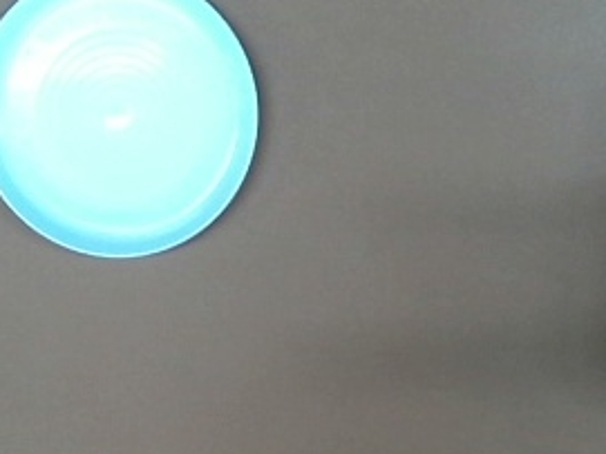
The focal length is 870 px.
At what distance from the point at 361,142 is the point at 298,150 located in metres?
0.043

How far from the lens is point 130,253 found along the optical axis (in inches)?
22.94

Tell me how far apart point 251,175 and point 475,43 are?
0.561 ft

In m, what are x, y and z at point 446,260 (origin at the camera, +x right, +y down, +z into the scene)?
(0.098, 0.025, 0.609)

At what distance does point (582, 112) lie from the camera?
0.601 metres

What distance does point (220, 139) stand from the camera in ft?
1.922

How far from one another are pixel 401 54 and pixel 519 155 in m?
0.105

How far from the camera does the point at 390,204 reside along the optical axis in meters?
0.603

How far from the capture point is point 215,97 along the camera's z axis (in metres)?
0.582

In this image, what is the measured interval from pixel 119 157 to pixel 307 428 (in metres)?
0.232

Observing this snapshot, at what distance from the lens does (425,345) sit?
61.5cm

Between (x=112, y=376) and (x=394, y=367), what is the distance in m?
0.201

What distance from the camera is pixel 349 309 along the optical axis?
61.0cm

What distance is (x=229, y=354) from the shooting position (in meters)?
0.610

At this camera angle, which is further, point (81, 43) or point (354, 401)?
point (354, 401)

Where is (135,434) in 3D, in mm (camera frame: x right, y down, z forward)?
(-122, 151, 614)

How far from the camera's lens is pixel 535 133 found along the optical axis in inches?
23.68

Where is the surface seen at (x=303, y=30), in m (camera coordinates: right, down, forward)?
(-0.001, -0.128, 0.587)

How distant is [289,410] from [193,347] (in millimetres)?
83
